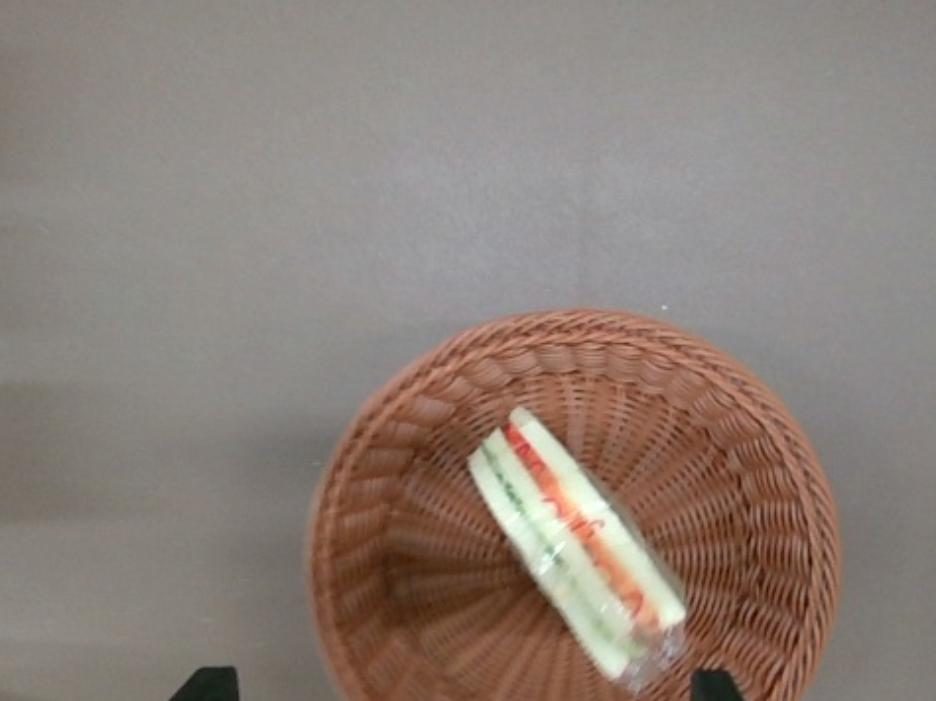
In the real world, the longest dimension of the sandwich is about 15.5 cm.
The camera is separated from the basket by 46.0 cm.
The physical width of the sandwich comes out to 5.2 cm.
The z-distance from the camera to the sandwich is 37.4 cm.
